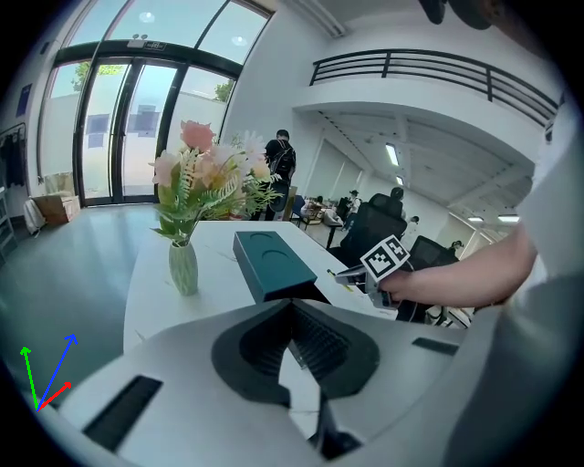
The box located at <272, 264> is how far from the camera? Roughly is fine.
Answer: 34 centimeters
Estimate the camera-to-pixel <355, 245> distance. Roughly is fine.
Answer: 135 centimeters
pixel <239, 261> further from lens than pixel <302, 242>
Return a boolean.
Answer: false
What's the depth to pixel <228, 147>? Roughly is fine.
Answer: 16 centimeters
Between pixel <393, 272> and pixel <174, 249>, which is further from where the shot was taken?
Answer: pixel <393, 272>
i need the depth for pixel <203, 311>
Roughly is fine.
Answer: 23 centimeters
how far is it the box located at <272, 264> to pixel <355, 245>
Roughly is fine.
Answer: 125 centimeters
